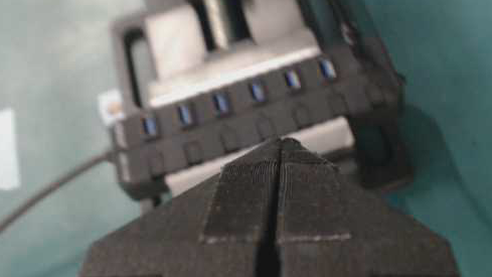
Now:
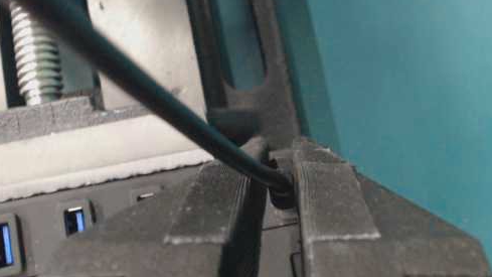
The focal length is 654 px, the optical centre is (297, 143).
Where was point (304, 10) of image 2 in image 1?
[362, 6]
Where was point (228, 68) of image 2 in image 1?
[323, 42]
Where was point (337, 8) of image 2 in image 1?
[382, 2]
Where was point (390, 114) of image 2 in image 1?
[422, 50]
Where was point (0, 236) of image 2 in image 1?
[216, 102]
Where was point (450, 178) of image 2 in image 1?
[464, 78]
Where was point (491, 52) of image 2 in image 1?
[478, 8]
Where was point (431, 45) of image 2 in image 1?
[440, 11]
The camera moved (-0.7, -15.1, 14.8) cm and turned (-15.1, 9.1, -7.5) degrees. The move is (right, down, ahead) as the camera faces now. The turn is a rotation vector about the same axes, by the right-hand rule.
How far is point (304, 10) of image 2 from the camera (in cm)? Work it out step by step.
Same point in image 1: (362, 6)
Lens distortion: small
Without the rotation = (362, 6) rotated by (15.1, -9.1, 7.5) degrees = (290, -184)
Parallax in y = -184 − 10 = -194 px
Pixels from centre = -184 − 143 = -327 px
Depth = (focal length × move down − pixels from centre × move ahead) / parallax = (654 × (-15.1) − (-327) × 14.8) / (-194) = (-9875.4 − (-4839.6)) / (-194) = -5035.8 / (-194) = 26.0 cm
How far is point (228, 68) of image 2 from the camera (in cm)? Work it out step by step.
Same point in image 1: (323, 42)
Lens distortion: small
Without the rotation = (323, 42) rotated by (15.1, -9.1, 7.5) degrees = (242, -150)
Parallax in y = -150 − 68 = -218 px
Pixels from centre = -150 − 143 = -293 px
Depth = (focal length × move down − pixels from centre × move ahead) / parallax = (654 × (-15.1) − (-293) × 14.8) / (-218) = (-9875.4 − (-4336.4)) / (-218) = -5539 / (-218) = 25.4 cm
